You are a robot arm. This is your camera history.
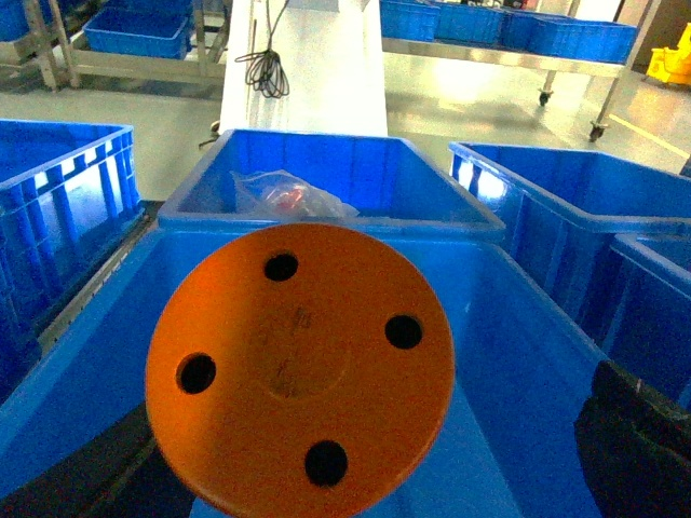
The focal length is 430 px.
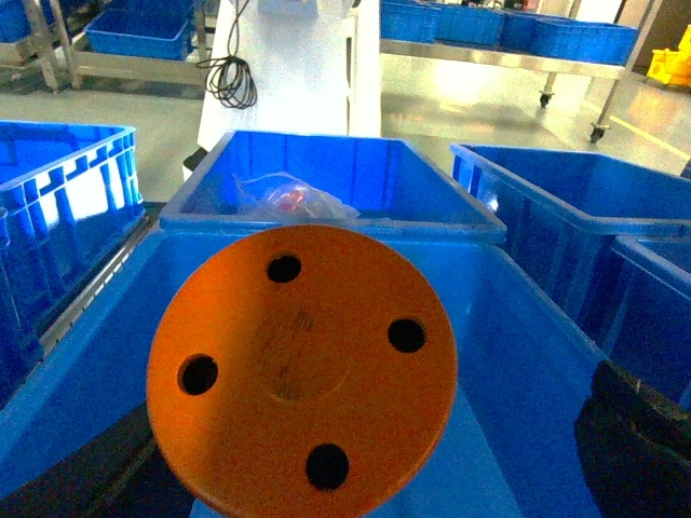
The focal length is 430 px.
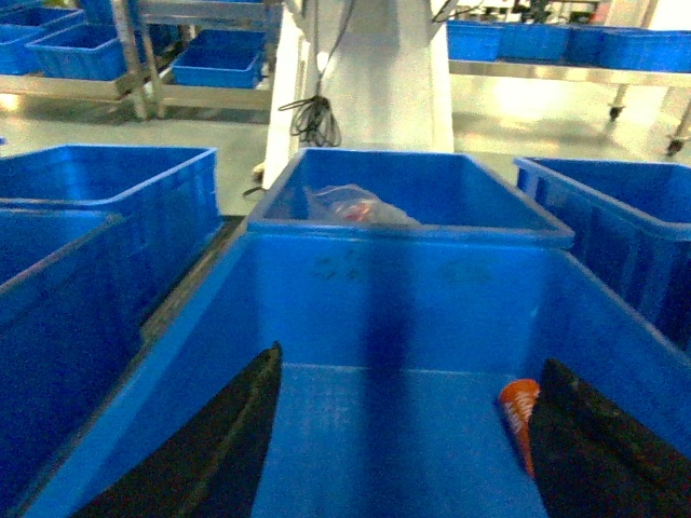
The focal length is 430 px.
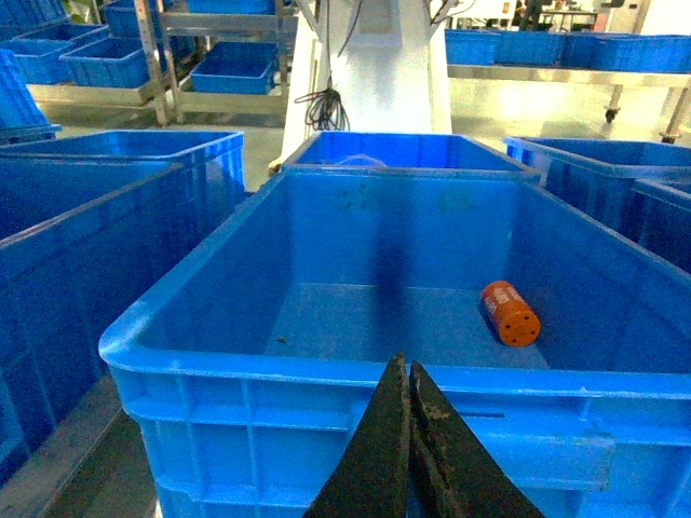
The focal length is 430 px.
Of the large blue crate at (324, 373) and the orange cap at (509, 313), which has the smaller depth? the large blue crate
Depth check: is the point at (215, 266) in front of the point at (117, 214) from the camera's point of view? yes
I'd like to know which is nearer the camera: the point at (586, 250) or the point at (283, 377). the point at (283, 377)
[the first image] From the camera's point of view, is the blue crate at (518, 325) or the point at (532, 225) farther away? the point at (532, 225)
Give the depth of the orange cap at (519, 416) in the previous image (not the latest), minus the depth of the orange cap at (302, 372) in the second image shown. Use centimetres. 32.2 centimetres
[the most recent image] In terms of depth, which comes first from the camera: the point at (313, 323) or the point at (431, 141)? the point at (313, 323)
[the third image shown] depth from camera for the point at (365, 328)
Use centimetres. about 47.0 centimetres
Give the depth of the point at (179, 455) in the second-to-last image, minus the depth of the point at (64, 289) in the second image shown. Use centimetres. -48.7 centimetres
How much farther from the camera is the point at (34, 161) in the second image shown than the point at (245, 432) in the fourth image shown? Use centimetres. 60.9 centimetres
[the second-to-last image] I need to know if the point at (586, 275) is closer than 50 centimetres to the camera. yes
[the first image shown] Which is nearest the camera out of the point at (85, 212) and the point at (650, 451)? the point at (650, 451)
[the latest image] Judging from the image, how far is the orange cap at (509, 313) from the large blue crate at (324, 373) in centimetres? about 35.4 centimetres
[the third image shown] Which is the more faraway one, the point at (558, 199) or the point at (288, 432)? the point at (558, 199)
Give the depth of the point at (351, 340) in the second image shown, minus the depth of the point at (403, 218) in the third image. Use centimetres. -61.3 centimetres
